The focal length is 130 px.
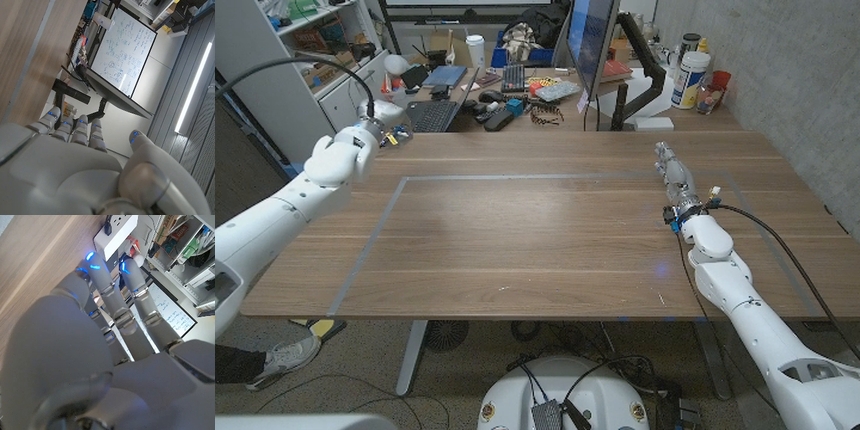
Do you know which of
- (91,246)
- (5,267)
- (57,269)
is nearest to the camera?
(5,267)

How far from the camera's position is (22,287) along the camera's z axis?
30.0 cm

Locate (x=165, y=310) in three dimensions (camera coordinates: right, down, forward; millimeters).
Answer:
(793, -151, 1900)

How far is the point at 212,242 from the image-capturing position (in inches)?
49.30

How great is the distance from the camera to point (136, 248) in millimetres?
1467

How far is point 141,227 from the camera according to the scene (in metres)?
1.58

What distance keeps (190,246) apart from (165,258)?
2.077 ft

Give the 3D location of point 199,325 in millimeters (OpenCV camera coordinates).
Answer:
(1394, 44, 2102)

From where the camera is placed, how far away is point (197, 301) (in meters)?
1.93

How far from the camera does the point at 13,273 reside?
10.25 inches

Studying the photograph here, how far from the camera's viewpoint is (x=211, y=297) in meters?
1.74

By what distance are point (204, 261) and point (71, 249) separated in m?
1.98

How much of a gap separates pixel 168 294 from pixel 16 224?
6.463ft

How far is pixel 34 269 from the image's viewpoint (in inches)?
11.54

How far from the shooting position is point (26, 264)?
0.884 ft

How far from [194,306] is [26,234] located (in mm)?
2343

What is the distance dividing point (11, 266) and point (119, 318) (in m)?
0.25

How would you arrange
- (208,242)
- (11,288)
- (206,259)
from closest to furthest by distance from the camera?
1. (11,288)
2. (208,242)
3. (206,259)

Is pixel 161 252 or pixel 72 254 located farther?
pixel 161 252

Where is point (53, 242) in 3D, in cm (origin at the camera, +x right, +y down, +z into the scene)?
(-11.8, -15.9, 28.9)

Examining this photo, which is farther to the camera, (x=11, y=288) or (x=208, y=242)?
(x=208, y=242)

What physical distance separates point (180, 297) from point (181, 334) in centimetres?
52.4

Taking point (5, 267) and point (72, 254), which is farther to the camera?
point (72, 254)
